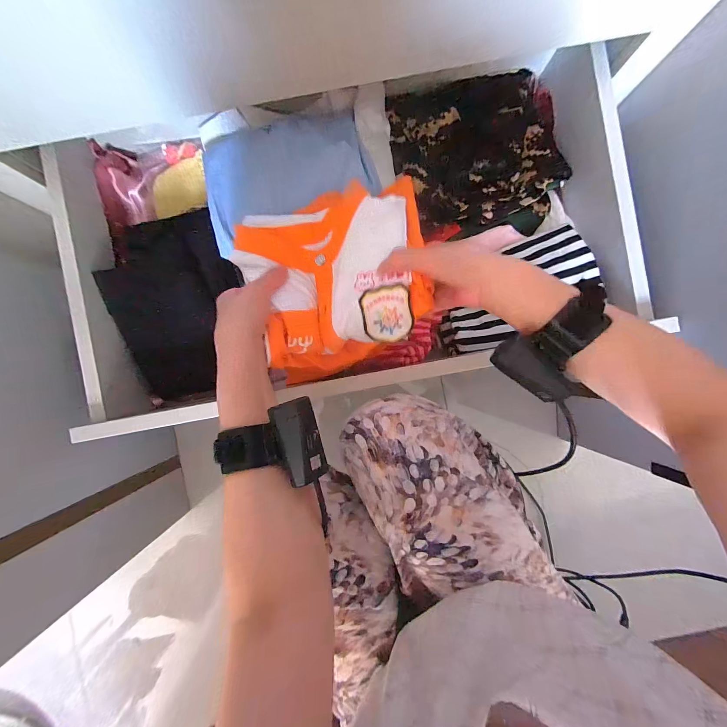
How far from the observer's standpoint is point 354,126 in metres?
0.417

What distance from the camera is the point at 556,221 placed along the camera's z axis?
46.6cm

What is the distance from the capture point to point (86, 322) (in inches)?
15.14

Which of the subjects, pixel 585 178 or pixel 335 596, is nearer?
pixel 335 596

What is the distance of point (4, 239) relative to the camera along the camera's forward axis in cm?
37.3

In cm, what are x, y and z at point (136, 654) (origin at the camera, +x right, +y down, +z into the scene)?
(-73.6, 94.3, 101.6)

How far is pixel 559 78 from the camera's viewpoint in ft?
1.440

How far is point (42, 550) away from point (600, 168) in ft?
2.663

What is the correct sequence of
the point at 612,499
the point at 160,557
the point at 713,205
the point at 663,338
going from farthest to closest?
the point at 160,557, the point at 612,499, the point at 713,205, the point at 663,338

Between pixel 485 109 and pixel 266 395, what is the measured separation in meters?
0.478

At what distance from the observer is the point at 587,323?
0.260m

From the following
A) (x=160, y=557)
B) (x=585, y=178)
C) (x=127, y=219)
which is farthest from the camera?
(x=160, y=557)

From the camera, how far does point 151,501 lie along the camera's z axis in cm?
52.6

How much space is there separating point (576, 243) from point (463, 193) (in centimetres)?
16.5

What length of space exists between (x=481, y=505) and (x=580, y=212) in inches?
16.49

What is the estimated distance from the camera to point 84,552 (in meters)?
0.416

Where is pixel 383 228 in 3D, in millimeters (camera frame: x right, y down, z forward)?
(21, -141, 329)

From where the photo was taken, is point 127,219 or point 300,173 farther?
point 127,219

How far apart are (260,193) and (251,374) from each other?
284mm

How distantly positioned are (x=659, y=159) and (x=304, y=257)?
1.526 feet

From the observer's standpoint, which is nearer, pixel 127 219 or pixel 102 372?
pixel 102 372

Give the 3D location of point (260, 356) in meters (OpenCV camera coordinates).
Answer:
(-0.098, -0.006, 0.300)

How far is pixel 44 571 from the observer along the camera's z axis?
0.365 meters
